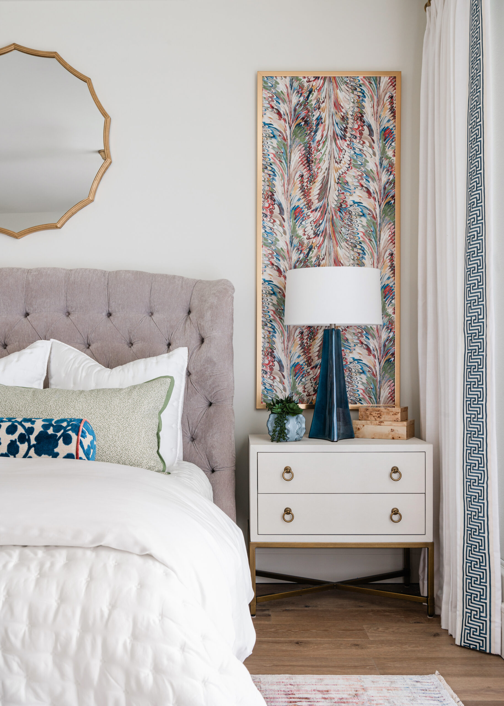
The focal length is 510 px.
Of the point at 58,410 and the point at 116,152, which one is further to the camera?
the point at 116,152

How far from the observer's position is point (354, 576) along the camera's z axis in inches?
89.9

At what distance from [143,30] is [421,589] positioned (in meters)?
2.72

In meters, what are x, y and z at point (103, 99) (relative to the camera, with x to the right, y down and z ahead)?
(-0.67, -1.15, 2.31)

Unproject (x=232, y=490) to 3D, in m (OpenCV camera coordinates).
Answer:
(-0.08, 0.55, 2.03)

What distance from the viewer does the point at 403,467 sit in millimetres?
1952

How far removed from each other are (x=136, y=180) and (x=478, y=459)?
182 centimetres

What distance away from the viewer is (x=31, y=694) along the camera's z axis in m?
0.79

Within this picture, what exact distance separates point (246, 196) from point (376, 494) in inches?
55.0

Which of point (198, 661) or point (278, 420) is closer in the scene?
point (198, 661)

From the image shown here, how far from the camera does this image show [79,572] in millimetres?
886

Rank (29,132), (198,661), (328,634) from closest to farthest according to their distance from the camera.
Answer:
(198,661), (328,634), (29,132)

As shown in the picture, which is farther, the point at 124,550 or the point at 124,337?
the point at 124,337

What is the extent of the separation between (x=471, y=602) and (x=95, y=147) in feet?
7.77

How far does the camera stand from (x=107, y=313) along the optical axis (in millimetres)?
2158

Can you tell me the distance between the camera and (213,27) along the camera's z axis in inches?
90.2

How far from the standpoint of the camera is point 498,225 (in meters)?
1.80

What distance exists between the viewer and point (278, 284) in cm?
231

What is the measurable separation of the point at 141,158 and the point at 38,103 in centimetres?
52

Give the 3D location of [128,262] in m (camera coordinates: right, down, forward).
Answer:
(-0.56, -0.41, 2.31)

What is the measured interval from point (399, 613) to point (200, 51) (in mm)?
2536

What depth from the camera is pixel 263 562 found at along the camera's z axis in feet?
7.50

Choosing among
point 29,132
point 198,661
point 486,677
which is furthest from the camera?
point 29,132
